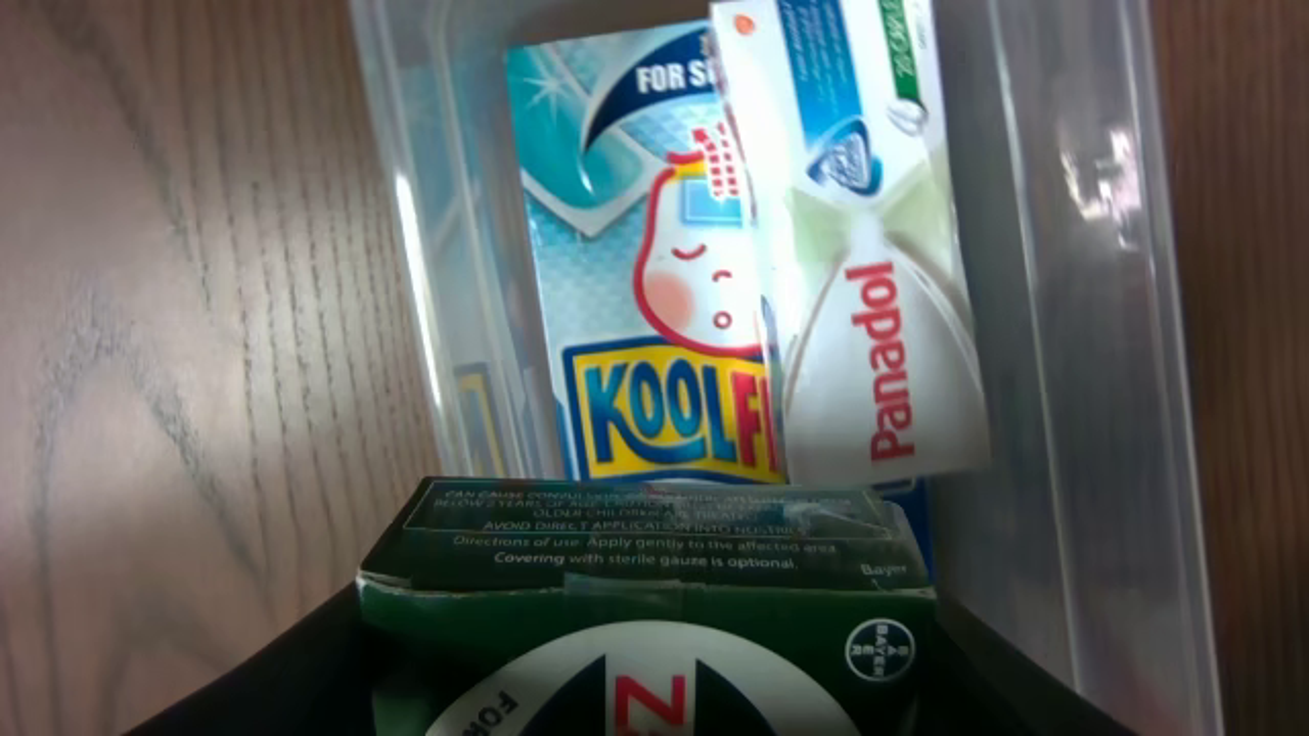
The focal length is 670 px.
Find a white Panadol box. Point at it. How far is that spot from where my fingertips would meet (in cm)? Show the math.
Where the fingertips would meet: at (647, 609), depth ~ 9.5 cm
White Panadol box: at (829, 78), depth ~ 15.2 cm
Forward = object depth - fingertip depth = 15.2 - 9.5 = 5.7 cm
Right of the fingertips ~ 4.2 cm
Down from the fingertips ~ -10.1 cm
Total distance = sqrt(forward**2 + right**2 + down**2) = sqrt(5.7**2 + 4.2**2 + (-10.1)**2) = 12.3 cm
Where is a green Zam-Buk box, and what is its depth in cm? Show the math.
Pixel: (680, 606)
Opposite edges: (363, 607), (933, 607)
Span in pixels = 933 - 363 = 570 px
True span ~ 6.2 cm
Depth = focal length * true span / span in pixels = 670 * 6.2 / 570 = 7.3 cm
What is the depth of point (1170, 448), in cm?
22.1
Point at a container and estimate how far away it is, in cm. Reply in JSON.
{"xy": [1066, 528], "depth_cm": 22.4}
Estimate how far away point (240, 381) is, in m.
0.215
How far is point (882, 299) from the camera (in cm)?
15.5
